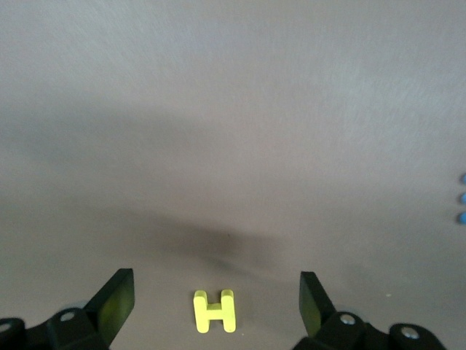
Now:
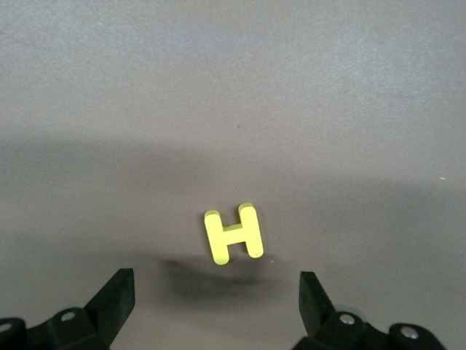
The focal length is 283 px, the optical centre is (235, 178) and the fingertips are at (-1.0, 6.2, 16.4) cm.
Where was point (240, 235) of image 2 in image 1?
[219, 314]
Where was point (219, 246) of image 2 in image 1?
[202, 319]
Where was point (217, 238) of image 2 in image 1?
[201, 314]
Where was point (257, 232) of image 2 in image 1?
[232, 315]
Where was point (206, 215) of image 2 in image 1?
[195, 295]
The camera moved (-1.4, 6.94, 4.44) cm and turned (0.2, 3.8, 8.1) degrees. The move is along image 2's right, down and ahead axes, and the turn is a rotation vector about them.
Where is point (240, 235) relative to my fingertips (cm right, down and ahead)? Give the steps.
In image 1: (219, 314)
Lens distortion: small
Without the rotation = (219, 314) rotated by (-0.2, -3.8, -8.1) degrees = (220, 318)
Disparity in y = 318 - 235 = 83 px
Pixels from centre = 318 - 178 = 140 px
Depth = (focal length * move down - pixels from centre * move ahead) / disparity = (283 * 6.94 - 140 * 4.44) / 83 = (1964.02 - 621.6) / 83 = 1342.42 / 83 = 16.2 cm
Right of the camera = (x - centre x) * depth / focal length = (240 - 235) * 16.2 / 283 = 0.3 cm
Down from the camera = (y - centre y) * depth / focal length = (235 - 178) * 16.2 / 283 = 3.3 cm
Offset = (right, down, depth) - fingertips = (0.3, 3.3, 16.2) - (-1.0, 6.2, 16.4) = (1.3, -2.9, -0.2) cm
Is that point where the fingertips would close? no
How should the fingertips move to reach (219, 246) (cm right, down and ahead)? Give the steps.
In image 1: (202, 319)
Lens distortion: small
Without the rotation = (202, 319) rotated by (-0.2, -3.8, -8.1) degrees = (203, 326)
Disparity in y = 326 - 246 = 80 px
Pixels from centre = 326 - 178 = 148 px
Depth = (focal length * move down - pixels from centre * move ahead) / disparity = (283 * 6.94 - 148 * 4.44) / 80 = (1964.02 - 657.12) / 80 = 1306.9 / 80 = 16.3 cm
Right of the camera = (x - centre x) * depth / focal length = (219 - 235) * 16.3 / 283 = -0.9 cm
Down from the camera = (y - centre y) * depth / focal length = (246 - 178) * 16.3 / 283 = 3.9 cm
Offset = (right, down, depth) - fingertips = (-0.9, 3.9, 16.3) - (-1.0, 6.2, 16.4) = (0.1, -2.3, -0.1) cm
Is that point where the fingertips would close? no
